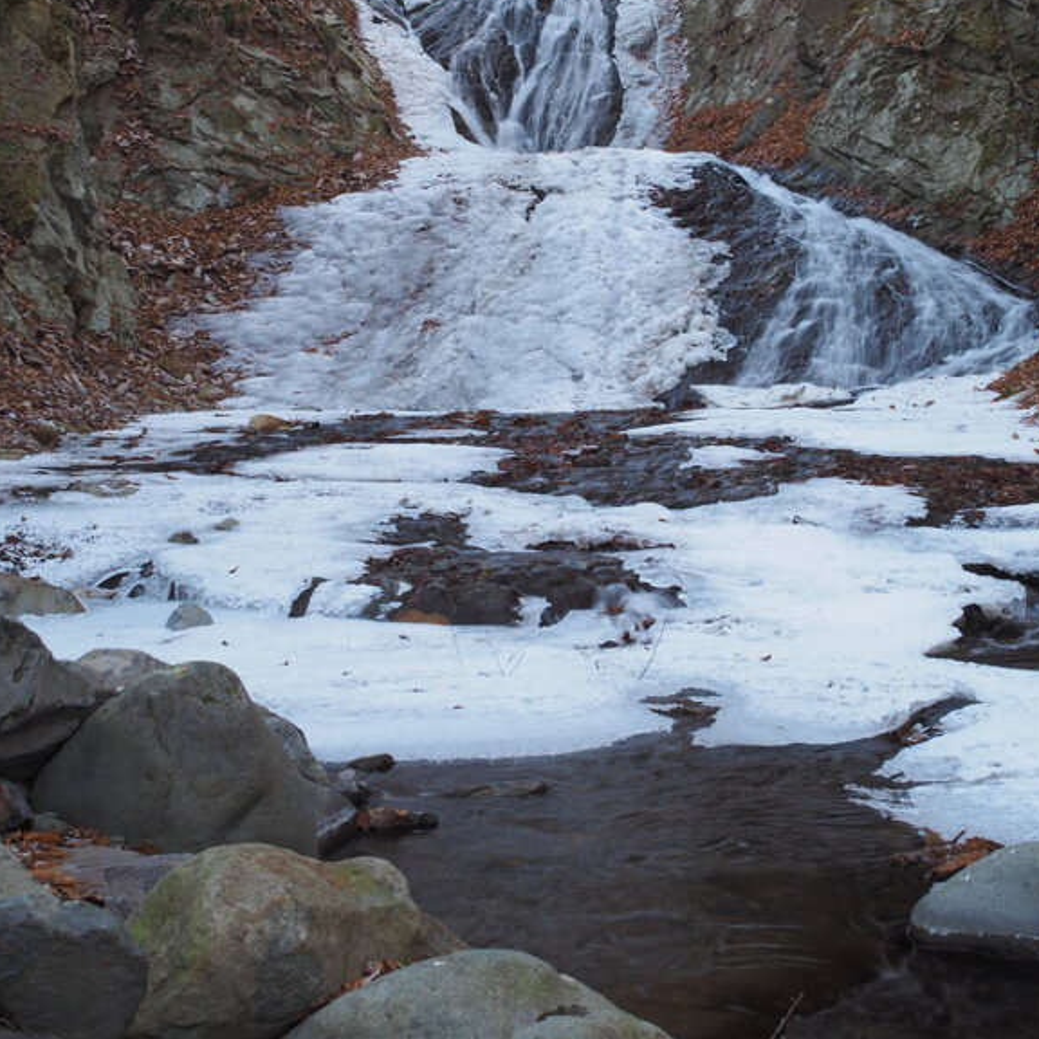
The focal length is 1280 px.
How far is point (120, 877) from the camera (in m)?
2.89
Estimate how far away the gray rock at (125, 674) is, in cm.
439.8
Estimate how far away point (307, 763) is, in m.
4.21
